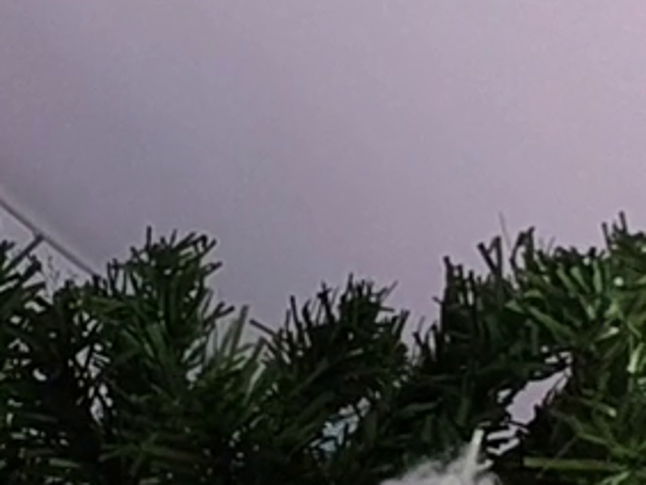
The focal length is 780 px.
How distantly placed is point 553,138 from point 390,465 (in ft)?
2.08

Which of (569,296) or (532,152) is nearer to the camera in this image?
(569,296)

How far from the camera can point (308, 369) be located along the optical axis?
0.26m

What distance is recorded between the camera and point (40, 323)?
0.21m

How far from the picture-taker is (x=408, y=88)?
27.08 inches

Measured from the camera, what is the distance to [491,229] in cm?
87.1

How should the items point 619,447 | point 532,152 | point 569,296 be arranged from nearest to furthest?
point 619,447, point 569,296, point 532,152

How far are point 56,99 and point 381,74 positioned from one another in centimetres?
27.5

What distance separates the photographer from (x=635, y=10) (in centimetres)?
67.7

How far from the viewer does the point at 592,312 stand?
0.17 meters

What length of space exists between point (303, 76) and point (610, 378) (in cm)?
51.7

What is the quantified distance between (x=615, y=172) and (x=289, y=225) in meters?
0.38

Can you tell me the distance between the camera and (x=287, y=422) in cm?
24.3

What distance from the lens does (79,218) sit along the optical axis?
0.69 meters

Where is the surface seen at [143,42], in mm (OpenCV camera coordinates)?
(-138, -156, 580)

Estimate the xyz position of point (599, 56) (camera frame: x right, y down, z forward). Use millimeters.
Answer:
(267, -182, 712)

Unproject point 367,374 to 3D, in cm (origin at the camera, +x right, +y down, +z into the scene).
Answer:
(1.5, 4.5, 26.3)

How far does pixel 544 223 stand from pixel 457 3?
342 millimetres

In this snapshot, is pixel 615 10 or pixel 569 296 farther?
pixel 615 10

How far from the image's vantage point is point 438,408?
205 mm

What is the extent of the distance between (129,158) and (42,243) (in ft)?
0.35

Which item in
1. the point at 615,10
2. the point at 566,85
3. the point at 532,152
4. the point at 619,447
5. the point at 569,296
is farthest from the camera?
the point at 532,152
